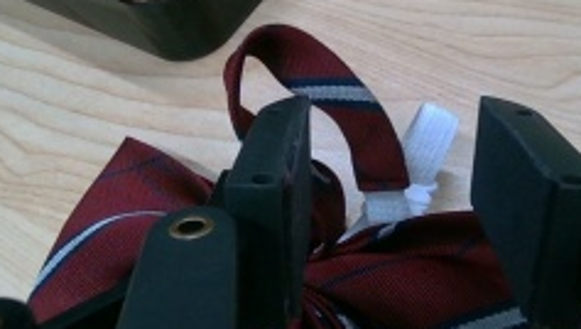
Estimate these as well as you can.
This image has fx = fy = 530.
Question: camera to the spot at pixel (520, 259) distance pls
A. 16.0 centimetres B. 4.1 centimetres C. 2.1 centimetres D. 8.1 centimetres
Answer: D. 8.1 centimetres

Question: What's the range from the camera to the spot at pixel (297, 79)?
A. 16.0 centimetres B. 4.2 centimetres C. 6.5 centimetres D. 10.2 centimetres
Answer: D. 10.2 centimetres

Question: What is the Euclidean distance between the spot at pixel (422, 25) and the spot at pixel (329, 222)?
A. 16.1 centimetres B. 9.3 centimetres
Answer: B. 9.3 centimetres

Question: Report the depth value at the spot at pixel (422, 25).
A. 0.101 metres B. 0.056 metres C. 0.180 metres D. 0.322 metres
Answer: C. 0.180 metres

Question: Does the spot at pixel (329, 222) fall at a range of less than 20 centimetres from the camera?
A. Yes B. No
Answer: A. Yes

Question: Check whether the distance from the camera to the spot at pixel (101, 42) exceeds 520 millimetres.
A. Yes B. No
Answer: B. No

